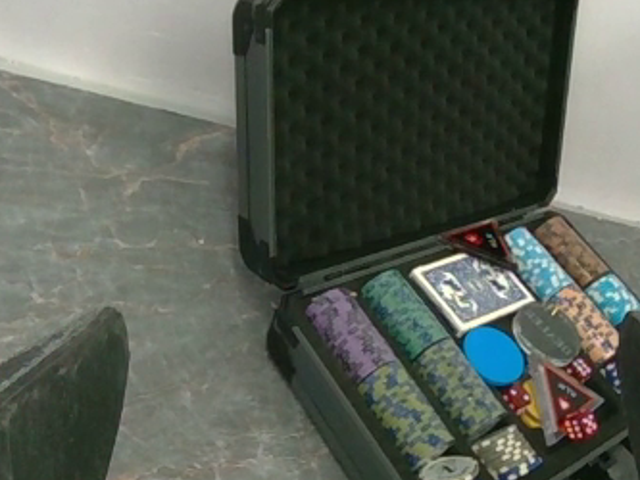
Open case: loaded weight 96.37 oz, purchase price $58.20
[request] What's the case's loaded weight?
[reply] 96.37 oz
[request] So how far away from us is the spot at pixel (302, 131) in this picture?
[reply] 589 millimetres
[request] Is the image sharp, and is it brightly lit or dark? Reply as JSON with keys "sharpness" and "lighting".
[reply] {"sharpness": "slightly soft", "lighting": "moderate, even"}
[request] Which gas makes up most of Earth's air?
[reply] Nitrogen
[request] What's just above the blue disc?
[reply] A pack of playing cards
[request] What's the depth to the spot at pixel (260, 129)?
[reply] 559 millimetres
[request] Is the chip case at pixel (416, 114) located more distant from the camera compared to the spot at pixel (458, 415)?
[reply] Yes
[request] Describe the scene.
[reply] An open dark case with a foam-lined lid sits on a grey, veined surface near a pale wall. Inside are rows of colourful poker chips, a boxed deck of cards, red dice and some round discs. Dark gripper fingers show at the edges of the view.
